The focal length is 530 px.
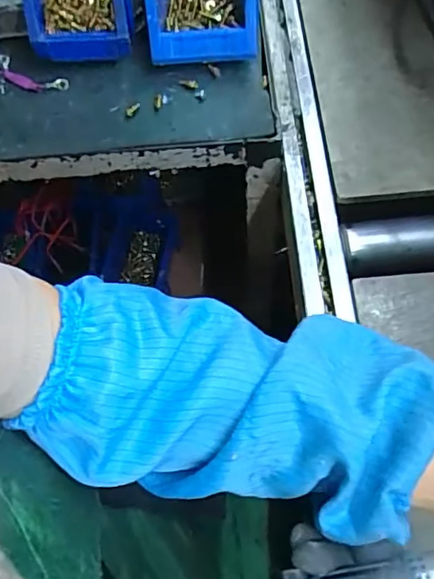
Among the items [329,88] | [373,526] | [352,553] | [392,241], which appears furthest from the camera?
[329,88]

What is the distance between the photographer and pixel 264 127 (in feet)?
1.681

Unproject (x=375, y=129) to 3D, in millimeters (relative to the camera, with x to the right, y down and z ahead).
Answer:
(160, -162, 529)

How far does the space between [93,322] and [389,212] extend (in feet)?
1.106

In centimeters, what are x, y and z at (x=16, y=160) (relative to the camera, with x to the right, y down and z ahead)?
(-19.8, -12.8, 51.5)

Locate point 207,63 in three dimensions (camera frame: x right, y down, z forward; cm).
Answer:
(-1.0, -23.5, 53.5)

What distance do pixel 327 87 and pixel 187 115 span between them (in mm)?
156

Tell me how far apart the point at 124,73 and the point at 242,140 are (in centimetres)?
15.8

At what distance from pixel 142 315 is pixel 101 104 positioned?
1.137 ft

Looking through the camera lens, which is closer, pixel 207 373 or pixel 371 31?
pixel 207 373

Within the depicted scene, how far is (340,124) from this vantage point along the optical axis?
538 mm

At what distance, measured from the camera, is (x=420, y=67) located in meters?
0.553

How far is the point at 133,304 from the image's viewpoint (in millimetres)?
284

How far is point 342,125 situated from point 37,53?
1.087 feet

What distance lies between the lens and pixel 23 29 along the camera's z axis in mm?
579

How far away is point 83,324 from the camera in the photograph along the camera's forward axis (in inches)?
10.60

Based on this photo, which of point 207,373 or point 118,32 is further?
point 118,32

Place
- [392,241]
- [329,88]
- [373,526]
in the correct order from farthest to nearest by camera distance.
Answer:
[329,88]
[392,241]
[373,526]

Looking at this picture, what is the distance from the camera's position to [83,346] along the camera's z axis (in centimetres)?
26.0

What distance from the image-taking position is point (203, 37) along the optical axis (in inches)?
20.34

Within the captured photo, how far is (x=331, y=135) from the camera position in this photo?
536 mm

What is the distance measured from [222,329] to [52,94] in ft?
1.232

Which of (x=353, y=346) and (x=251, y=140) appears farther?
(x=251, y=140)
